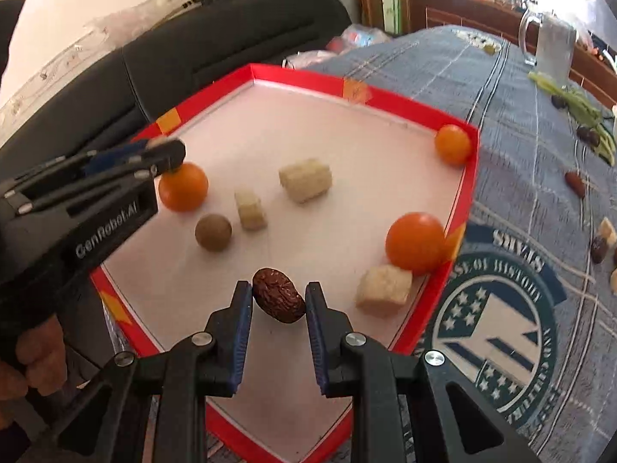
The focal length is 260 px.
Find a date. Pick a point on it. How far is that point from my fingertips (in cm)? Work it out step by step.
Where the fingertips would meet: at (280, 293), depth ≈ 12.9 cm
Date: at (279, 300), depth ≈ 11.1 cm
Ahead = object depth − fingertip depth = 11.1 − 12.9 = -1.8 cm
Right of the fingertips ≈ 0.0 cm
Down from the fingertips ≈ -0.2 cm
Total distance = √(ahead² + right² + down²) = √((-1.8)² + 0.0² + (-0.2)²) = 1.8 cm
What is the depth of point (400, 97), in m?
0.194
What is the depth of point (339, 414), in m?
0.095
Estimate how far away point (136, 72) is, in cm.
66.7
